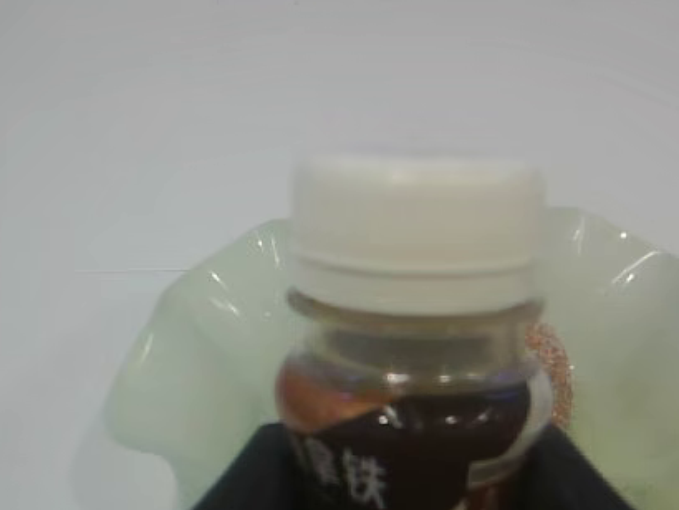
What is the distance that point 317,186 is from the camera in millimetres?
101

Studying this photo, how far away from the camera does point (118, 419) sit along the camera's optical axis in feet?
0.80

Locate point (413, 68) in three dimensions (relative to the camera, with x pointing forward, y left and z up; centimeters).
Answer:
(68.5, -6.2, 15.6)

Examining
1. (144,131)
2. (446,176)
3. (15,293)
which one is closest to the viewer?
(446,176)

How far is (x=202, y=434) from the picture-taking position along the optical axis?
0.26m

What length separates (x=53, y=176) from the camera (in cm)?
50.9

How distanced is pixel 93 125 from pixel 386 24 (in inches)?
13.21

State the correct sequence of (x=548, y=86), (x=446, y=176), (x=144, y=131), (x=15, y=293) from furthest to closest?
(x=548, y=86), (x=144, y=131), (x=15, y=293), (x=446, y=176)

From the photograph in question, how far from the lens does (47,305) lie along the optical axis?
0.39 m

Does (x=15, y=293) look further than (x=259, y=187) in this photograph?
No

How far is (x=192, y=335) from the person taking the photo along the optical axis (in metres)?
0.29

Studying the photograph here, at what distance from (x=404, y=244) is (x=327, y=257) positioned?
10 millimetres

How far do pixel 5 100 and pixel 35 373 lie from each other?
337 millimetres

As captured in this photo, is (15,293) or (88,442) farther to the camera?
(15,293)

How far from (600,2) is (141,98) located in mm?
517

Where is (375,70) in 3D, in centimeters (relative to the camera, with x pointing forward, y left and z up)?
(68.1, -3.0, 15.4)

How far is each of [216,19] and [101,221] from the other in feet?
1.35

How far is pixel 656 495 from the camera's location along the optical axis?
27.0 cm

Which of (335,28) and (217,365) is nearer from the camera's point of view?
(217,365)

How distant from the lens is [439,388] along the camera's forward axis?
97 mm

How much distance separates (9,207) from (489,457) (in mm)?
431

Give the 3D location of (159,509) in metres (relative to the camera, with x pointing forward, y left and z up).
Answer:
(0.281, 0.061, -0.086)

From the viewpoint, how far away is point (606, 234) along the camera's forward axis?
33.1 centimetres
